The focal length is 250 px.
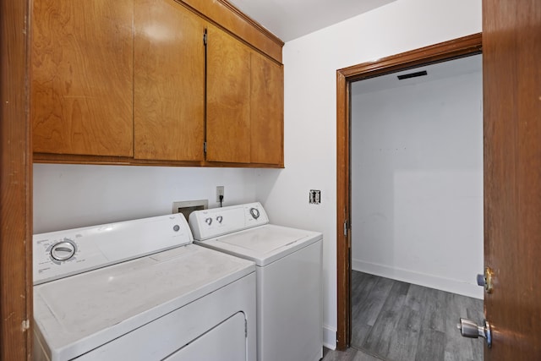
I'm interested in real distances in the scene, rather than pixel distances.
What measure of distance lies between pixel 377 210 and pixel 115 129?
300cm

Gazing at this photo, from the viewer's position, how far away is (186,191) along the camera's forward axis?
1.82m

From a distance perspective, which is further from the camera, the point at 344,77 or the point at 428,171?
the point at 428,171

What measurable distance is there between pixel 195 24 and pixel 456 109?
277 cm

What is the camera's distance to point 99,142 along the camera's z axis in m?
1.08

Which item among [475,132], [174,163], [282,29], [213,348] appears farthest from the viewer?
[475,132]

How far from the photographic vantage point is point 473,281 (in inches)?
103

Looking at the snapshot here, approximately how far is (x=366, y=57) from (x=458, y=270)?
250cm

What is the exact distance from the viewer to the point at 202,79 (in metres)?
1.49

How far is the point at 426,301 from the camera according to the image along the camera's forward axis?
2.58 metres

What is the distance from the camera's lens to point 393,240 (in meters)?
3.10

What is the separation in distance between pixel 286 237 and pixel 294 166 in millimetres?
668

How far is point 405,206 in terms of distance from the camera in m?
3.03

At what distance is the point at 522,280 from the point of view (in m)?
0.43

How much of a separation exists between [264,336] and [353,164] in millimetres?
2610

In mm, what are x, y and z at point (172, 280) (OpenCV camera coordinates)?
(-405, 414, 1037)

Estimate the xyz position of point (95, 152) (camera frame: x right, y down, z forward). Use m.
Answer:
(-0.75, -0.12, 1.07)

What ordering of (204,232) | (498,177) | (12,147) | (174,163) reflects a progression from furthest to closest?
(204,232) → (174,163) → (498,177) → (12,147)

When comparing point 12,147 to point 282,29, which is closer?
point 12,147

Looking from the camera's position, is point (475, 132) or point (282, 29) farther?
point (475, 132)

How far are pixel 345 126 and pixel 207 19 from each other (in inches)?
45.0

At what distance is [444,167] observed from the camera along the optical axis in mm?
2781

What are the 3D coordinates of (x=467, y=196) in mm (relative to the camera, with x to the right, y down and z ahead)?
(2104, 171, 2664)
